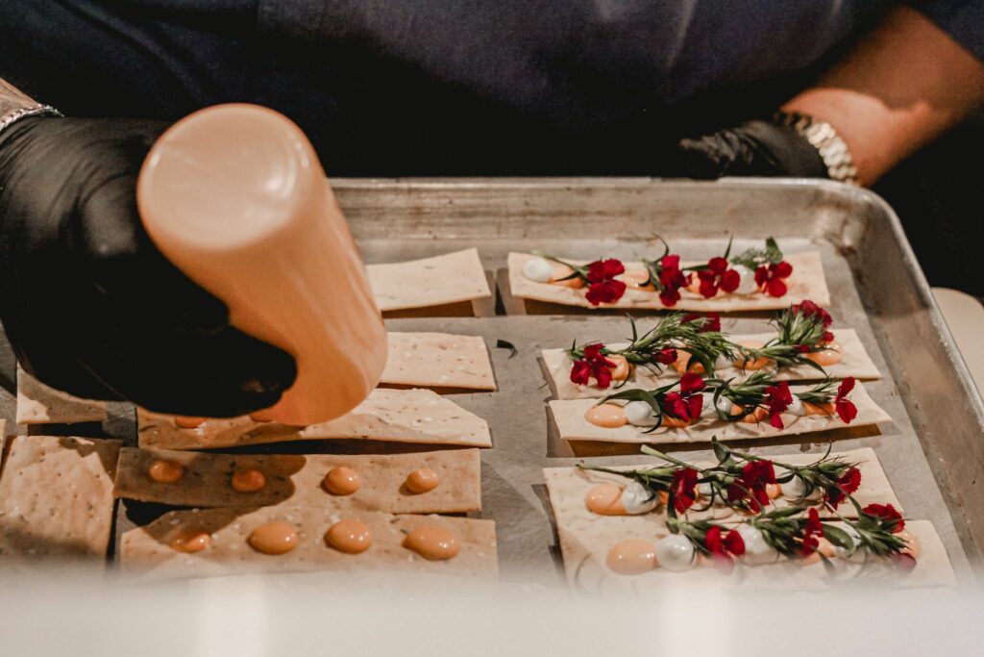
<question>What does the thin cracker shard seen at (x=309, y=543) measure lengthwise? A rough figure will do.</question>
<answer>Approximately 16 centimetres.</answer>
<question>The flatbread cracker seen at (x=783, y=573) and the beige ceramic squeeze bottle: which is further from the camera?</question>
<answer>The flatbread cracker.</answer>
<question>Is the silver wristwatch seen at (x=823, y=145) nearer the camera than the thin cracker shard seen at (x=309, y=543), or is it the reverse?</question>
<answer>The thin cracker shard.</answer>
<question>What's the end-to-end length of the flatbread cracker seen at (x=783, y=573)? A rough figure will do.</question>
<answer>Approximately 18 centimetres.</answer>
